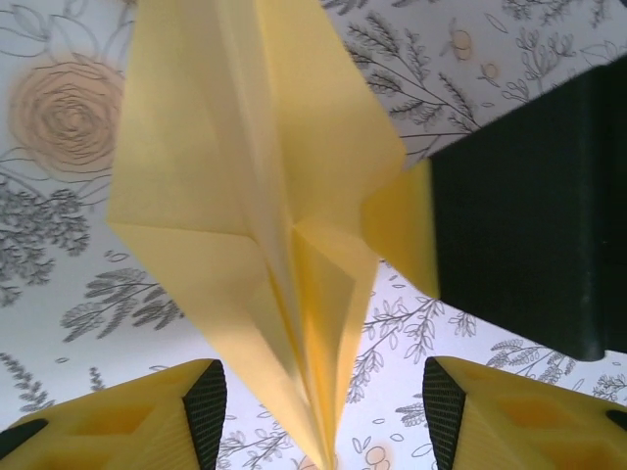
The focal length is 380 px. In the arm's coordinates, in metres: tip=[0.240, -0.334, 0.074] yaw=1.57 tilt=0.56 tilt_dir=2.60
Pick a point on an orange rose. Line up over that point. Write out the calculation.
Orange rose: pixel (64, 117)
Where the gripper would land: (282, 331)
Error right in the picture ≈ -0.074 m
Error up in the picture ≈ 0.078 m
Picture right, in the arm's axes = (cos(yaw), sin(yaw)) = (cos(1.57), sin(1.57)) = (0.001, 1.000)
Picture up, in the arm's axes = (-sin(yaw), cos(yaw)) = (-1.000, 0.001)
Move = error right · picture right + error up · picture up = -0.074 · (0.001, 1.000) + 0.078 · (-1.000, 0.001) = (-0.078, -0.074) m
New position = tip + move = (0.240, -0.334) + (-0.078, -0.074) = (0.162, -0.408) m
Length of the move = √((-0.078)² + (-0.074)²) = 0.108 m
Lined up before moving (within 0.02 m)? 0.108 ≥ 0.02, so no
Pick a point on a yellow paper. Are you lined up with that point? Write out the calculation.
Yellow paper: pixel (258, 142)
Where the gripper would land: (282, 331)
Error right in the picture ≈ -0.008 m
Error up in the picture ≈ 0.071 m
Picture right, in the arm's axes = (cos(yaw), sin(yaw)) = (cos(1.57), sin(1.57)) = (0.001, 1.000)
Picture up, in the arm's axes = (-sin(yaw), cos(yaw)) = (-1.000, 0.001)
Move = error right · picture right + error up · picture up = -0.008 · (0.001, 1.000) + 0.071 · (-1.000, 0.001) = (-0.071, -0.008) m
New position = tip + move = (0.240, -0.334) + (-0.071, -0.008) = (0.169, -0.342) m
Length of the move = √((-0.071)² + (-0.008)²) = 0.071 m
Lined up (within 0.02 m)? 0.071 ≥ 0.02, so no
